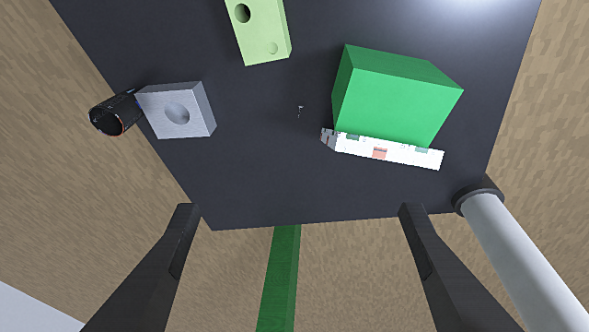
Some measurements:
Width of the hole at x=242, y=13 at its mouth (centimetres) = 2.0
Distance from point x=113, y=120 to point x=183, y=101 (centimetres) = 13.2
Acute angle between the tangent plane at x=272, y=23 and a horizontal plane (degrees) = 0
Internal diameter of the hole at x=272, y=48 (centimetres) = 1.5
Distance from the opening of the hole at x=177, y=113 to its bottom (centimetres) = 3.1
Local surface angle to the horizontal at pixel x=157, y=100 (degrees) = 0
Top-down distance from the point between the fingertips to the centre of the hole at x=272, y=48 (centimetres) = 5.4
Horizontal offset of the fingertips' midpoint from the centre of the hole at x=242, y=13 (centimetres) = 9.8
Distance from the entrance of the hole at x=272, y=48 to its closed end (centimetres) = 0.4
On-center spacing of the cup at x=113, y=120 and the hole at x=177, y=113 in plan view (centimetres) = 9.1
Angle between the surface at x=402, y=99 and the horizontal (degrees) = 0
